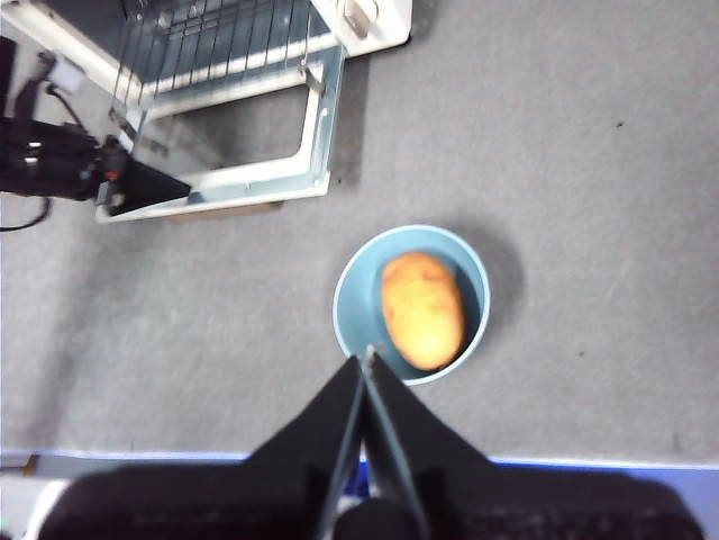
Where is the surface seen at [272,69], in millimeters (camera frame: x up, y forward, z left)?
(209, 534, 101)

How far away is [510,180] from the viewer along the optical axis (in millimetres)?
427

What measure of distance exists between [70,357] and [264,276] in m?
0.258

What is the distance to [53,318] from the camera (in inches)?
23.72

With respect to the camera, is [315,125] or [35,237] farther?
[35,237]

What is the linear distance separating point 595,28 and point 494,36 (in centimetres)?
8.8

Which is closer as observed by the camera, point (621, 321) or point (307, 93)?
point (621, 321)

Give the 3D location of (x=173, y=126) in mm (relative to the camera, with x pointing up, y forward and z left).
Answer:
(175, 627, 240)

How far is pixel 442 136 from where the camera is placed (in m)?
0.467

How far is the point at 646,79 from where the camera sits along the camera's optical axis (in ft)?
1.335

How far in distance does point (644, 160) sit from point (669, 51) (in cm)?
9.8

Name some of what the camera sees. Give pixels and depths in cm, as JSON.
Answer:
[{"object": "potato", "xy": [422, 311], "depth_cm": 35.6}, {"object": "blue bowl", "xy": [357, 303], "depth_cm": 41.0}]

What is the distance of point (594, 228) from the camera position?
38.7cm

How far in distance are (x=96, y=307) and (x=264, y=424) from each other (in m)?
0.271

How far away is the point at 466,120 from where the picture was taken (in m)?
0.462

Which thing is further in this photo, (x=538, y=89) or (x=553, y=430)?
(x=538, y=89)

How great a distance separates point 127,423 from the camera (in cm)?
50.9

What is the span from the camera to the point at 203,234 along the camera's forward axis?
1.805ft
